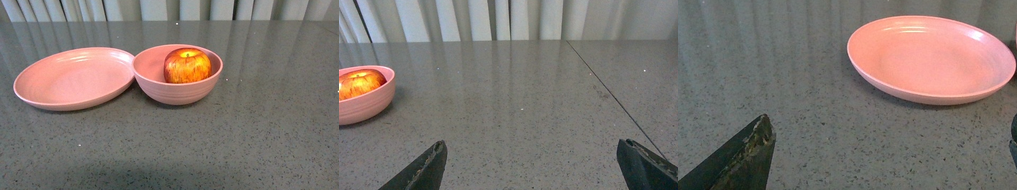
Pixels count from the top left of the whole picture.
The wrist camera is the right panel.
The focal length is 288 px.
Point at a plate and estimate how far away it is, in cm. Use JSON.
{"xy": [932, 57], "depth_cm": 37.0}
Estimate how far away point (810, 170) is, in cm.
22.4
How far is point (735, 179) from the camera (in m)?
0.07
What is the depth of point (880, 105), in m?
0.29
